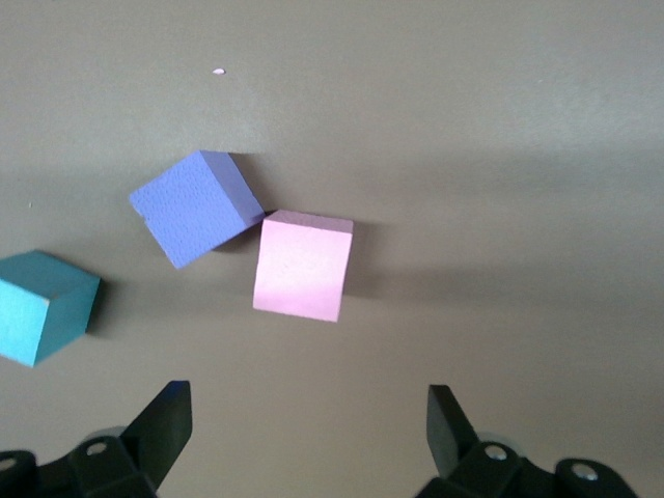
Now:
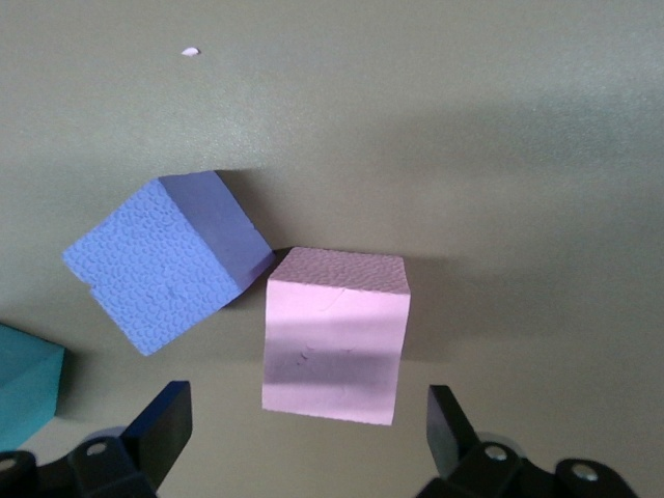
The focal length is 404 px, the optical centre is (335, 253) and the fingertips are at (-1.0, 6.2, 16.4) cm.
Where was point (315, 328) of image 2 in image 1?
[291, 253]
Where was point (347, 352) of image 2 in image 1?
[310, 269]
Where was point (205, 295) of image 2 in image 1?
[223, 227]
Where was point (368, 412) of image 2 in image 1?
[322, 312]
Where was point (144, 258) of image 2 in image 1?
[185, 202]
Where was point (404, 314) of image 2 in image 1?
[347, 246]
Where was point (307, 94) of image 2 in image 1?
[295, 106]
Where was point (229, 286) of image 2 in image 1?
[239, 223]
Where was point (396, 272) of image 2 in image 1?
[347, 226]
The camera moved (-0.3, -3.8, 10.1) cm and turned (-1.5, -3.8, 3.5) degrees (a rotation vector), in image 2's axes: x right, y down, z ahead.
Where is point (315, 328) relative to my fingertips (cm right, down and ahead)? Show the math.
In image 1: (291, 253)
Lens distortion: small
Corrected for the turn = (291, 253) rotated by (1.5, 3.8, -3.5) degrees = (318, 244)
Disparity in y = 244 − 328 = -84 px
Pixels from centre = 244 − 253 = -9 px
Depth = (focal length × move down − pixels from centre × move ahead) / disparity = (404 × (-3.8) − (-9) × 10.1) / (-84) = (-1535.2 − (-90.9)) / (-84) = -1444.3 / (-84) = 17.2 cm
Right of the camera = (x − centre x) × depth / focal length = (315 − 335) × 17.2 / 404 = -0.9 cm
Down from the camera = (y − centre y) × depth / focal length = (328 − 253) × 17.2 / 404 = 3.2 cm
Offset = (right, down, depth) − fingertips = (-0.9, 3.2, 17.2) − (-1.0, 6.2, 16.4) = (0.1, -3.0, 0.8) cm
Is that point where the fingertips would close? no
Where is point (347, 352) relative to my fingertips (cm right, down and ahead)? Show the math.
In image 1: (310, 269)
Lens distortion: small
Corrected for the turn = (310, 269) rotated by (1.5, 3.8, -3.5) degrees = (338, 259)
Disparity in y = 259 − 352 = -93 px
Pixels from centre = 259 − 253 = 6 px
Depth = (focal length × move down − pixels from centre × move ahead) / disparity = (404 × (-3.8) − 6 × 10.1) / (-93) = (-1535.2 − 60.6) / (-93) = -1595.8 / (-93) = 17.2 cm
Right of the camera = (x − centre x) × depth / focal length = (347 − 335) × 17.2 / 404 = 0.5 cm
Down from the camera = (y − centre y) × depth / focal length = (352 − 253) × 17.2 / 404 = 4.2 cm
Offset = (right, down, depth) − fingertips = (0.5, 4.2, 17.2) − (-1.0, 6.2, 16.4) = (1.5, -2.0, 0.8) cm
Is that point where the fingertips would close? no
